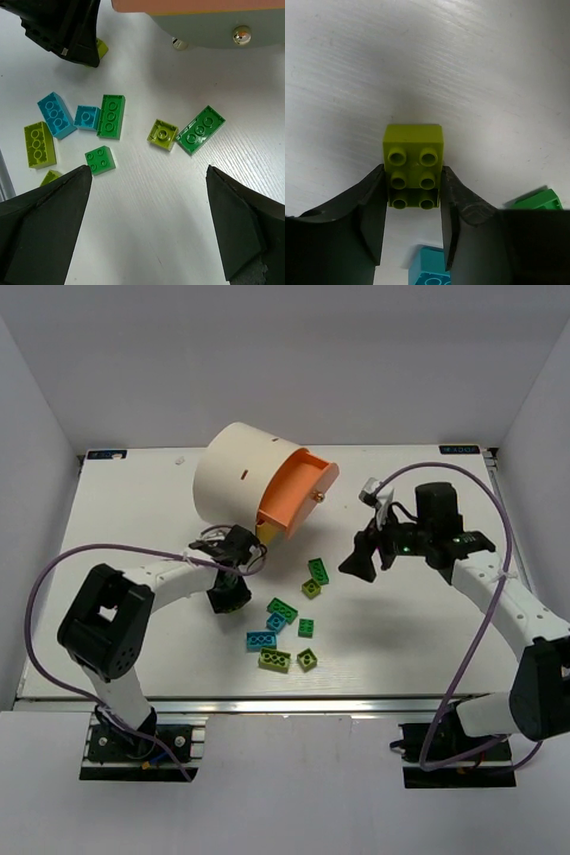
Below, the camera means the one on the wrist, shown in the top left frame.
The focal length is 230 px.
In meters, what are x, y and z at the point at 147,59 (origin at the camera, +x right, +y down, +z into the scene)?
(0.007, -0.127, 0.358)

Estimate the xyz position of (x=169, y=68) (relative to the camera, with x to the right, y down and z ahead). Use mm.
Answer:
(40, -110, 346)

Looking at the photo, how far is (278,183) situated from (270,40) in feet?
0.608

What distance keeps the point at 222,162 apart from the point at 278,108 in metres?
0.105

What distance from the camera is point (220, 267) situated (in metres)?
0.275

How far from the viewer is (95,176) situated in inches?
13.33

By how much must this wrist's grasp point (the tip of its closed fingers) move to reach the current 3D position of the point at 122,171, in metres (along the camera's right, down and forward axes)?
(-0.032, 0.022, 0.182)

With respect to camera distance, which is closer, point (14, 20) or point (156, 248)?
point (156, 248)

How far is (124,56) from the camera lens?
1.210 feet

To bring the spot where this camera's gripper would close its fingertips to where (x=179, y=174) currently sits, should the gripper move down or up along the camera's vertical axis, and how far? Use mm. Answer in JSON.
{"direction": "down", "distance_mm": 24}

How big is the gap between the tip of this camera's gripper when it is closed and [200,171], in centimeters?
17.3

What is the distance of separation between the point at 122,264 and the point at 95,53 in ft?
0.974

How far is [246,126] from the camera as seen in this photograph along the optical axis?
302mm

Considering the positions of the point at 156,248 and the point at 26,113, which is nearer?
the point at 156,248

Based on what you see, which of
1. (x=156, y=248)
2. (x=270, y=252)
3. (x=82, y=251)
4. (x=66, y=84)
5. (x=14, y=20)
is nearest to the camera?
(x=270, y=252)

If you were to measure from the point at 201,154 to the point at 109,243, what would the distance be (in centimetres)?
17.2

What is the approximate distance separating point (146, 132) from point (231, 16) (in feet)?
0.581

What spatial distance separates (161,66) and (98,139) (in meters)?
0.145

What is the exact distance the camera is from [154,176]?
0.318 meters

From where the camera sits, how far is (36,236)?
0.282 feet

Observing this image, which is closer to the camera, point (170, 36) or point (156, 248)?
point (156, 248)

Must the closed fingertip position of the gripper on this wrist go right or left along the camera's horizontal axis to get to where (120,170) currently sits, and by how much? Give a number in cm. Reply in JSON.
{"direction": "left", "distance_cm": 3.5}

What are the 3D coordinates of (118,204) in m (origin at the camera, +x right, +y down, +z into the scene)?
(-0.032, 0.085, 0.322)

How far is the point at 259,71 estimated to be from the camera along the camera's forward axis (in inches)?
12.30

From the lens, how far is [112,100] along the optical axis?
0.350 meters

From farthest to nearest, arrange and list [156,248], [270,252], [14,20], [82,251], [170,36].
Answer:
[14,20] → [170,36] → [82,251] → [156,248] → [270,252]

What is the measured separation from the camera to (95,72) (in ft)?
1.232
